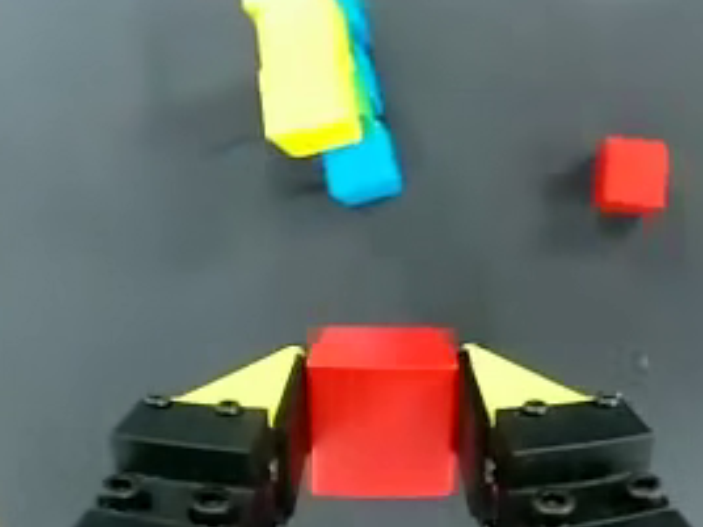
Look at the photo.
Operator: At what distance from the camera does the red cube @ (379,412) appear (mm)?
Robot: 102 mm
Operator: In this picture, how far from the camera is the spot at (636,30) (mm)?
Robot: 253 mm
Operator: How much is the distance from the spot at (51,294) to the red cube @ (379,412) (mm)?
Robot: 299 mm
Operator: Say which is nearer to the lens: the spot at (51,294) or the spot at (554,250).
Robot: The spot at (554,250)
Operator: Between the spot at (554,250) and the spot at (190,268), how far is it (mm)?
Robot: 195 mm
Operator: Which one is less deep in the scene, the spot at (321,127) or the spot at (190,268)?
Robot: The spot at (321,127)
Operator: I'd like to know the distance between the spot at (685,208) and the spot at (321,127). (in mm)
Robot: 189 mm
